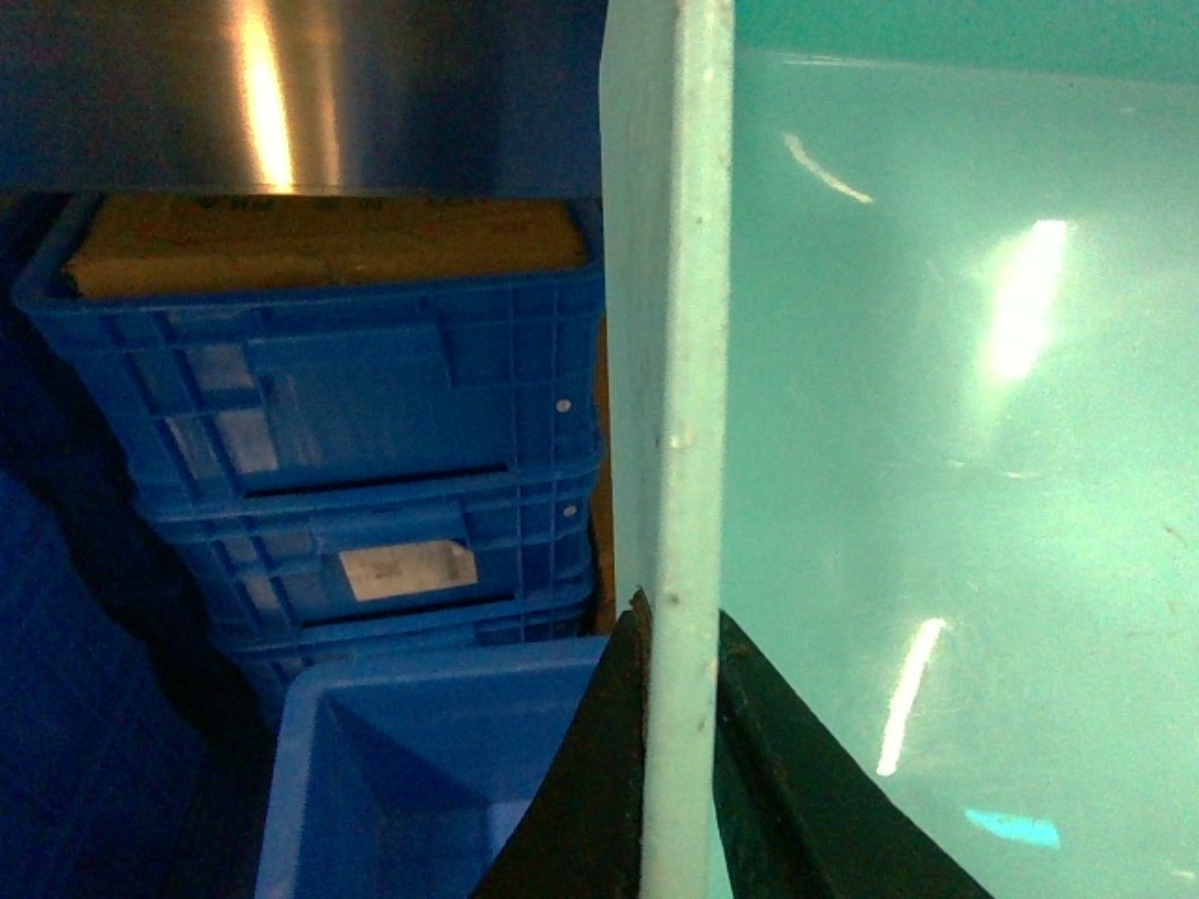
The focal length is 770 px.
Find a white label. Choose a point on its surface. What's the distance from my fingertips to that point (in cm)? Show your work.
Where the fingertips would meet: at (685, 640), depth ≈ 10.0 cm
White label: at (405, 566), depth ≈ 56.2 cm
Ahead = object depth - fingertip depth = 56.2 - 10.0 = 46.2 cm
Right of the fingertips ≈ -16.6 cm
Down from the fingertips ≈ 5.0 cm
Straight-line distance = sqrt(ahead^2 + right^2 + down^2) = sqrt(46.2^2 + (-16.6)^2 + 5.0^2) = 49.3 cm
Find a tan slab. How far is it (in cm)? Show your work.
Pixel: (321, 244)
Opposite edges: (80, 248), (574, 222)
Apparent span = sqrt((574 - 80)^2 + (248 - 222)^2) = 495 px
Physical span ≈ 27.7 cm
Depth = focal length * physical span / apparent span = 770 * 27.7 / 495 = 43.1 cm
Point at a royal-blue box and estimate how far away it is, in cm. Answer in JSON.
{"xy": [431, 751], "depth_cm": 45.4}
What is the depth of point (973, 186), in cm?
17.5
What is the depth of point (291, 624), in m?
0.581
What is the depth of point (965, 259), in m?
0.177
